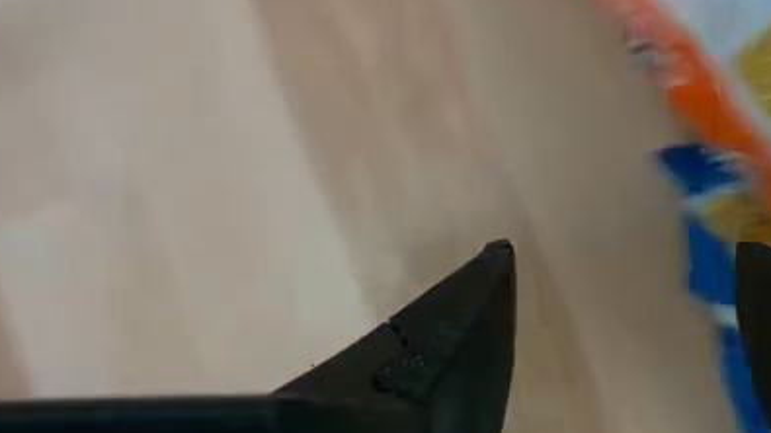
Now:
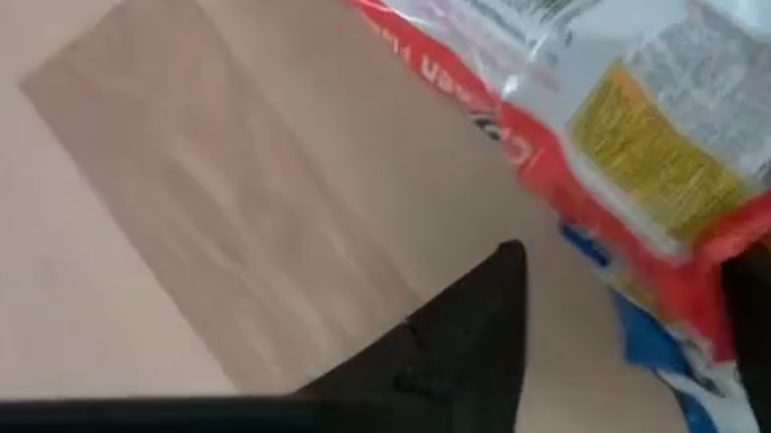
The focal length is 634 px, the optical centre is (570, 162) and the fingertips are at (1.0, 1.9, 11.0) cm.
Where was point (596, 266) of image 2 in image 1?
[686, 193]
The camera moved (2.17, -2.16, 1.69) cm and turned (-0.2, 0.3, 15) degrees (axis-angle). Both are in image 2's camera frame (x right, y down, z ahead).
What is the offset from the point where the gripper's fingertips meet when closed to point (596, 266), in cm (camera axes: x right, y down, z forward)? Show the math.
Same point in image 1: (686, 193)
Lens distortion: small
With the camera's turn undone = (686, 193) rotated by (0.2, -0.3, -15) degrees = (686, 160)
Parallax in y = 160 - 266 = -106 px
Pixels from centre = 160 - 162 = -2 px
Depth = (focal length * move down - pixels from centre * move ahead) / parallax = (634 * (-2.16) - (-2) * 1.69) / (-106) = (-1369.44 - (-3.38)) / (-106) = -1366.06 / (-106) = 12.9 cm
Right of the camera = (x - centre x) * depth / focal length = (596 - 570) * 12.9 / 634 = 0.5 cm
Down from the camera = (y - centre y) * depth / focal length = (266 - 162) * 12.9 / 634 = 2.1 cm
From the fingertips = (right, down, depth) - fingertips = (0.5, 2.1, 12.9) - (1.0, 1.9, 11.0) = (-0.5, 0.2, 1.9) cm
If I closed now, would that point be between the fingertips? no
